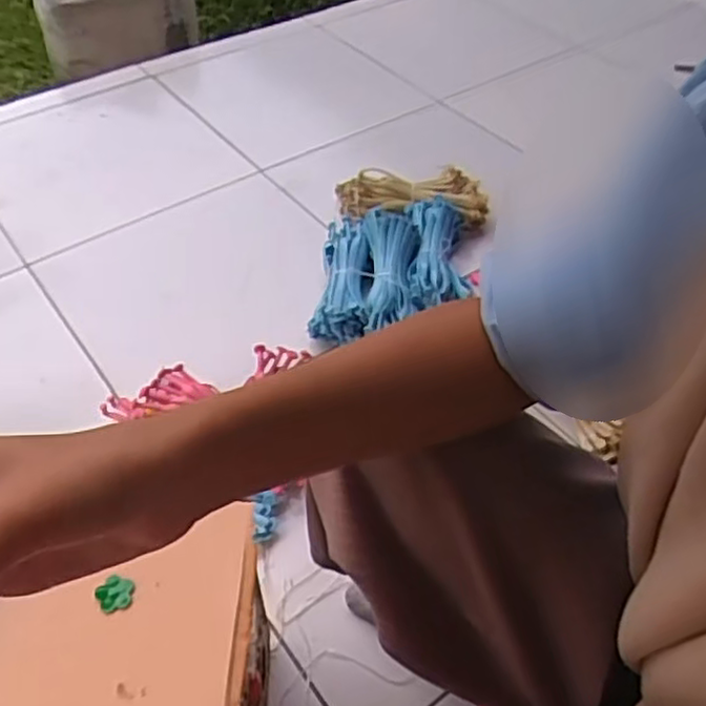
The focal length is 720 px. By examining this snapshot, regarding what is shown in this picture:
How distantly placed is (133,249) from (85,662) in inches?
30.14

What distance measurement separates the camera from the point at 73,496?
0.23m

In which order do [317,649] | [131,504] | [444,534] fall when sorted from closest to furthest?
1. [131,504]
2. [444,534]
3. [317,649]

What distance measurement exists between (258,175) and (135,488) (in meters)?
0.92

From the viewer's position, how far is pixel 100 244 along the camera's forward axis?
1049mm

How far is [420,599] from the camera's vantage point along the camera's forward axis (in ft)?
1.38

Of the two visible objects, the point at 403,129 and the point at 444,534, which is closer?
the point at 444,534

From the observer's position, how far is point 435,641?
43.4cm

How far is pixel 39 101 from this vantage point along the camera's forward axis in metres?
1.26

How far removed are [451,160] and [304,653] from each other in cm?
92.4

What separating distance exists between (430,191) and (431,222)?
0.08 meters

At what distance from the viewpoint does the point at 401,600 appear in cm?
41.8

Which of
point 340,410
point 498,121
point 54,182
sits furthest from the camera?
point 498,121

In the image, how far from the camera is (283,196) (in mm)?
1121

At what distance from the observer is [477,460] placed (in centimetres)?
40.7

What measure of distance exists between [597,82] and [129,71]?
0.88m

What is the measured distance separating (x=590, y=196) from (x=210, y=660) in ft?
4.21

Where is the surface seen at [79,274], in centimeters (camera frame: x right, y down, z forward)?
(-40.3, -11.5, 105.7)

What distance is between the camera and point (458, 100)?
1264mm

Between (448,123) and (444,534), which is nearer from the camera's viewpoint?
(444,534)

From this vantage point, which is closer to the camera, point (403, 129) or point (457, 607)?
point (457, 607)

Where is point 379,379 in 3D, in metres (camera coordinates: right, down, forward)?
(0.012, 0.012, 0.324)

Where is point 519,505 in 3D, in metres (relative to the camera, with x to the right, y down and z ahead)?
(0.096, 0.088, 0.413)
